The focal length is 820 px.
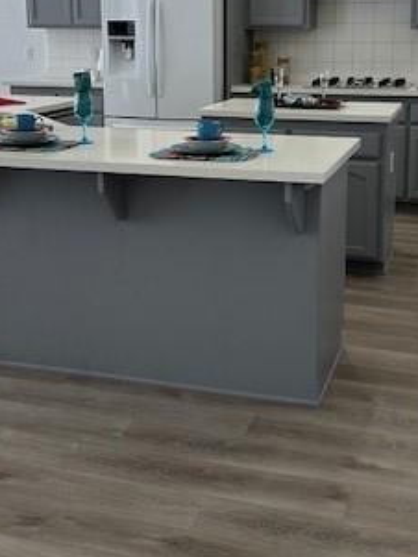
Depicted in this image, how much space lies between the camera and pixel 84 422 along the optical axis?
9.57 feet

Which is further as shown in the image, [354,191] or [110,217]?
[354,191]

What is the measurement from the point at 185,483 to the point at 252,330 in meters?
0.66

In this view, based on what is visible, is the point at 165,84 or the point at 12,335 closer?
the point at 12,335

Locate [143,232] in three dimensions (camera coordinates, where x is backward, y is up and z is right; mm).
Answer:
(-3056, 175, -244)

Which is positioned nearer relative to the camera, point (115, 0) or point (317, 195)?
point (317, 195)

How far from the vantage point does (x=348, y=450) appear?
273 centimetres

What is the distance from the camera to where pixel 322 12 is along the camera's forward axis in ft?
20.3

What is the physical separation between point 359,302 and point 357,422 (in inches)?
48.0

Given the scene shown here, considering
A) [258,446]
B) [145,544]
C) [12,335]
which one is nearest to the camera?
[145,544]

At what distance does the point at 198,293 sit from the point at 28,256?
2.32ft

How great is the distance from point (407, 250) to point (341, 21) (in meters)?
2.21

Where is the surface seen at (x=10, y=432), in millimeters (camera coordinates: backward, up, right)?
(-2861, -504, -665)

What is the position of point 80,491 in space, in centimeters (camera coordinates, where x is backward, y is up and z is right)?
(-252, -61, -37)

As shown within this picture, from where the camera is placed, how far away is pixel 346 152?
2.98m

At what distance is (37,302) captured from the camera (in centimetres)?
327

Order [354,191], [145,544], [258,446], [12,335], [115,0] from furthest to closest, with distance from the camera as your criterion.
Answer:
1. [115,0]
2. [354,191]
3. [12,335]
4. [258,446]
5. [145,544]

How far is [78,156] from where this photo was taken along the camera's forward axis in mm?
2852

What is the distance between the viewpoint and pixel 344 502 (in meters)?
2.45

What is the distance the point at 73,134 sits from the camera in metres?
3.33

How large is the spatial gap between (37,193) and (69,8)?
3.92 m

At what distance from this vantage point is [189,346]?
311cm

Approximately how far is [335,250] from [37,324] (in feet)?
3.94
